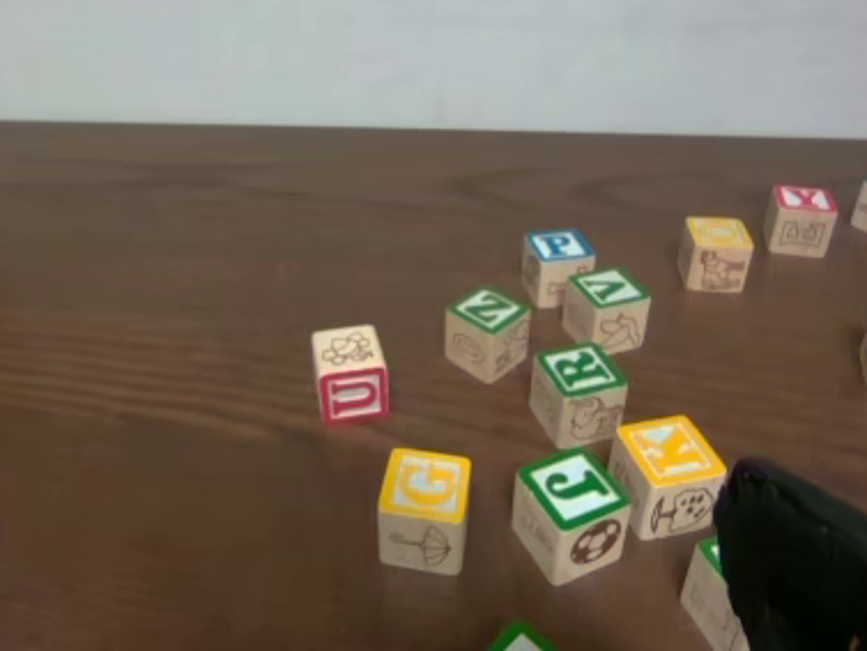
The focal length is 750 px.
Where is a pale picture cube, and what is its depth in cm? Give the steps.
Pixel: (670, 470)
Edges: (650, 421), (691, 530)
Span in the image = sqrt((691 - 650)**2 + (530 - 421)**2) = 116 px
True span ~ 4.1 cm
Depth = focal length * true span / span in the image = 750 * 4.1 / 116 = 26.5 cm
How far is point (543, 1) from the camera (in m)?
0.559
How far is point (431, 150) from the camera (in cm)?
58.9
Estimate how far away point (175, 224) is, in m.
0.506
